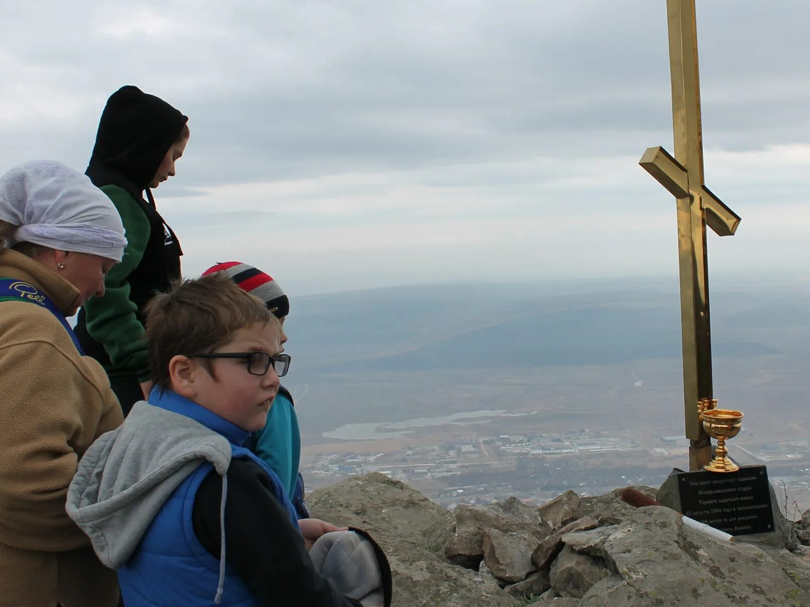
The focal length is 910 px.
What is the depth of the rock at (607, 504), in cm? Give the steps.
Endpoints: (582, 514), (635, 508)
Actual size ≈ 25.7 cm
Size in the image = √((635 - 582)² + (514 - 508)²) = 53 px
Distance = focal length · actual size / size in the image = 910 · 25.7 / 53 = 441.3 cm
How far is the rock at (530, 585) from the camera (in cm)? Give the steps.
Endpoints: (507, 593), (549, 572)
Actual size ≈ 19.0 cm
Size in the image = √((549 - 507)² + (593 - 572)²) = 47 px
Distance = focal length · actual size / size in the image = 910 · 19.0 / 47 = 367.9 cm
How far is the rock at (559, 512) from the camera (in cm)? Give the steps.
Endpoints: (540, 518), (580, 499)
Actual size ≈ 21.7 cm
Size in the image = √((580 - 540)² + (518 - 499)²) = 44 px
Distance = focal length · actual size / size in the image = 910 · 21.7 / 44 = 448.8 cm
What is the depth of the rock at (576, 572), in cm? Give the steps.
Endpoints: (556, 593), (598, 559)
Actual size ≈ 20.0 cm
Size in the image = √((598 - 556)² + (593 - 559)²) = 54 px
Distance = focal length · actual size / size in the image = 910 · 20.0 / 54 = 337.0 cm
